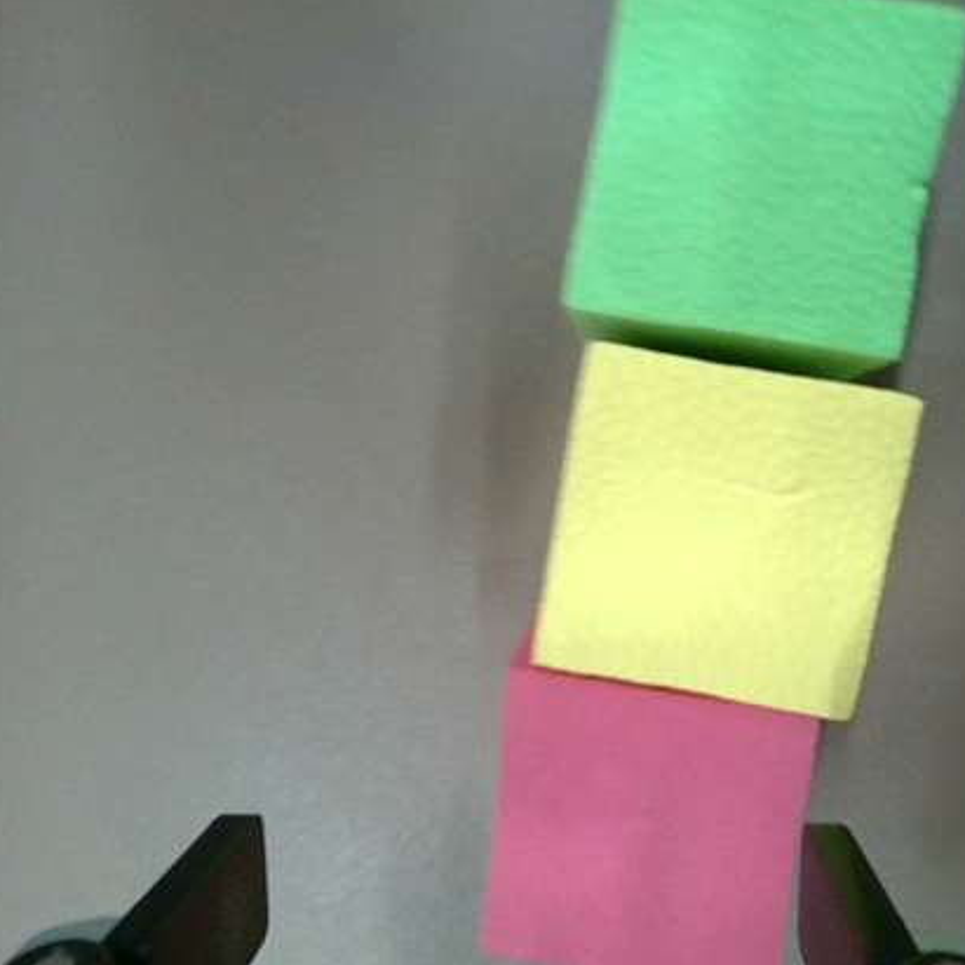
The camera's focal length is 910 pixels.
to get to the red block seen at (649, 825), which way does the gripper go and how far on each axis
Answer:
right by 0.8 in; up by 0.2 in; forward by 0.3 in
